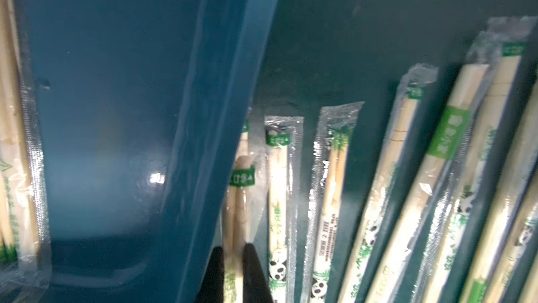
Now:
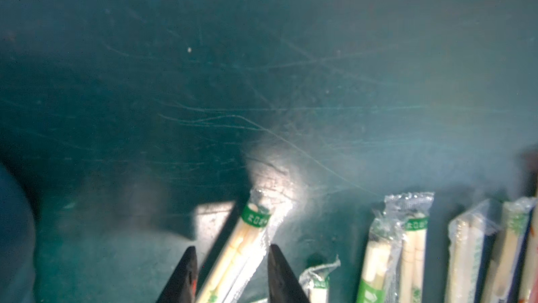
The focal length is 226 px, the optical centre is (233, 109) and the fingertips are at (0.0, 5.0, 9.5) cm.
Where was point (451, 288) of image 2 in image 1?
[521, 133]
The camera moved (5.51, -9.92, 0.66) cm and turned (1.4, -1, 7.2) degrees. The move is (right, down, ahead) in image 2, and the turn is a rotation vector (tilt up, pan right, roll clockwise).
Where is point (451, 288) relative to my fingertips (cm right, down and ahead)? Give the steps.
Same point in image 1: (521, 133)
Lens distortion: small
With the camera's turn undone = (521, 133) rotated by (-1.4, 1, -7.2) degrees = (533, 102)
Shift in y = 102 - 288 = -186 px
Pixels from centre = 102 - 109 = -7 px
Depth = (focal length * move down - pixels from centre * move ahead) / shift = (226 * (-9.92) - (-7) * 0.66) / (-186) = (-2241.92 - (-4.62)) / (-186) = -2237.3 / (-186) = 12.0 cm
Right of the camera: about 11.7 cm
Down from the camera: about 8.9 cm
Offset = (right, down, depth) - fingertips = (11.7, 8.9, 12.0) - (0.0, 5.0, 9.5) = (11.7, 3.9, 2.5) cm
Would the fingertips close on that exact spot? no
